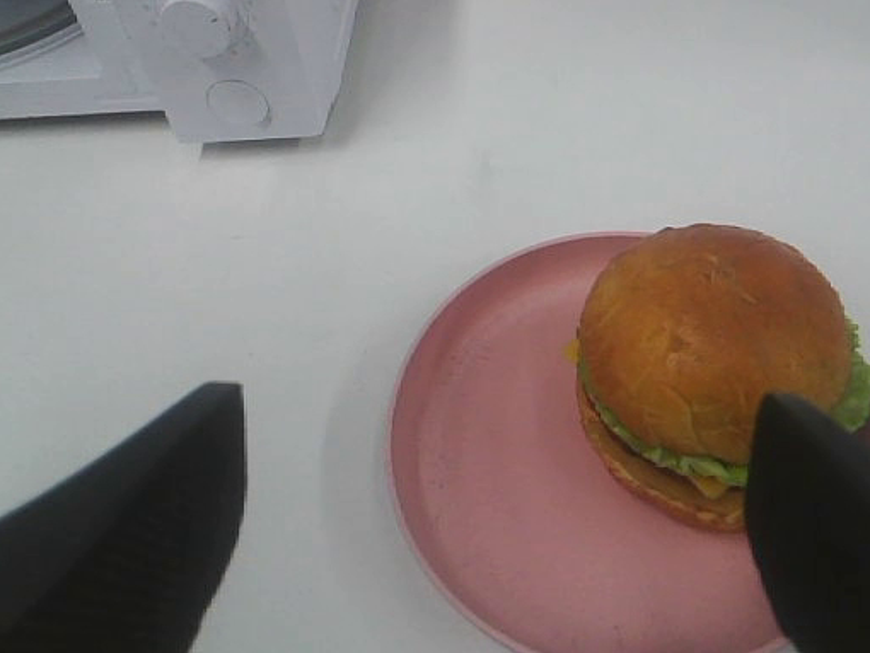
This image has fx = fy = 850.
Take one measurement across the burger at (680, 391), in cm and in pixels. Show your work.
Real span ≈ 11.7 cm
Endpoints: (600, 458), (822, 273)
Span in pixels = sqrt((822 - 600)^2 + (458 - 273)^2) = 289 px
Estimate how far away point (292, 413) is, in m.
0.411
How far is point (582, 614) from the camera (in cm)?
33.1
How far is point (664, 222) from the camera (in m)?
0.479
